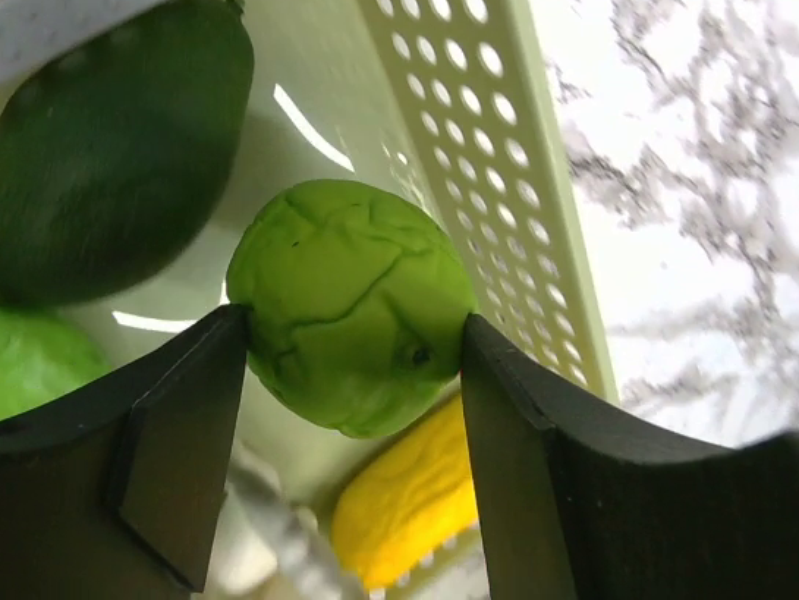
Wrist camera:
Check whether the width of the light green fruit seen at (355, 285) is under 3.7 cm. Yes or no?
no
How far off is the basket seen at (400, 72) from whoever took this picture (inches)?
approximately 7.8 in
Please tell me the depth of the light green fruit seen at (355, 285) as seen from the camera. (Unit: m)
approximately 0.126 m
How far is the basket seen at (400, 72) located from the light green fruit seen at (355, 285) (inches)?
approximately 4.0 in
